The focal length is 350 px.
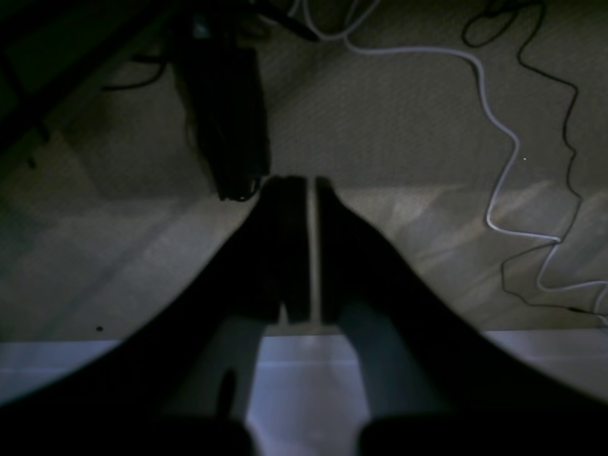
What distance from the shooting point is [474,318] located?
1136mm

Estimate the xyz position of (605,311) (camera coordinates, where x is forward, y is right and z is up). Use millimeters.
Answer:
(1128, 1003, -277)

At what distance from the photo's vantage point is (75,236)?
2.737 ft

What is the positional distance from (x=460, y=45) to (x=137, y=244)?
31.43 inches

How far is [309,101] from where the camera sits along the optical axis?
61.2 cm

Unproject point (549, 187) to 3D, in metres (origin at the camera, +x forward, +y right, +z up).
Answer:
(0.755, 0.542, 0.090)

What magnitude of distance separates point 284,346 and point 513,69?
104.5 centimetres

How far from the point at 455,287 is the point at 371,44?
738 millimetres

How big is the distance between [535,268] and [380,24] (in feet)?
2.65

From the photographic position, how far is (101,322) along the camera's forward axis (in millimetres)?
1098

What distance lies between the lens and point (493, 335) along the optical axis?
1.22 m

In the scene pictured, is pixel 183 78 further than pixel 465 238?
No

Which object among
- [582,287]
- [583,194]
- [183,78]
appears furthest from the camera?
[582,287]

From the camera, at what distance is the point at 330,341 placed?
1.24m

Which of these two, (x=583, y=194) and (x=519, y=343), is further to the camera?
(x=519, y=343)

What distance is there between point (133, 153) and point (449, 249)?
30.30 inches

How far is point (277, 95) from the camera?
60.3 centimetres

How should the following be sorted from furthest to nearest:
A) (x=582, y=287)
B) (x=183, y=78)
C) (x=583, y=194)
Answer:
(x=582, y=287) → (x=583, y=194) → (x=183, y=78)

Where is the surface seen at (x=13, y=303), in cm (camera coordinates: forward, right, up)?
(101.7, -84.9, -22.0)

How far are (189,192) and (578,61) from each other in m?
0.76

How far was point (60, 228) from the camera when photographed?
0.81 m

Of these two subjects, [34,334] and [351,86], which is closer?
[351,86]

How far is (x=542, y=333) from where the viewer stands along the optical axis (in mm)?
1228
